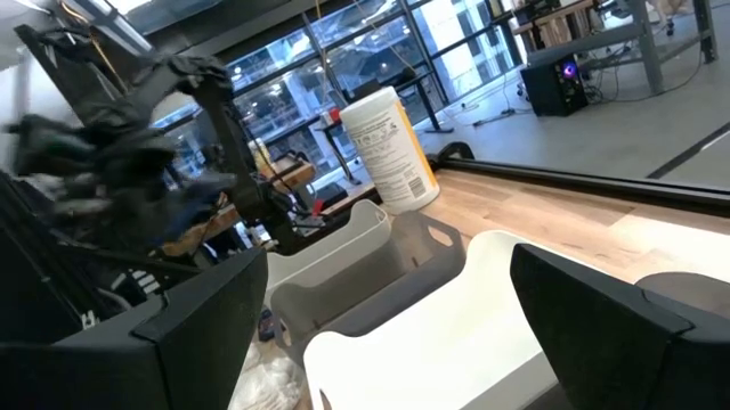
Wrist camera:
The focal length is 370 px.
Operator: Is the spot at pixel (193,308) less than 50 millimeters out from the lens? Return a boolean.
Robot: False
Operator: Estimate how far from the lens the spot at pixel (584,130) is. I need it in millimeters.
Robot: 2691 millimeters.
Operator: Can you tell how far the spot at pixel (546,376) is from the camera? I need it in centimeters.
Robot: About 19.4 centimeters.
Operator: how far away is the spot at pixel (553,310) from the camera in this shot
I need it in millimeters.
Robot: That's 88 millimeters.
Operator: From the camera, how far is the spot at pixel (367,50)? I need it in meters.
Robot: Roughly 3.713 meters.
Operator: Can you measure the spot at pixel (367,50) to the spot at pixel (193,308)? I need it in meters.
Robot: About 3.967 meters, straight-line.
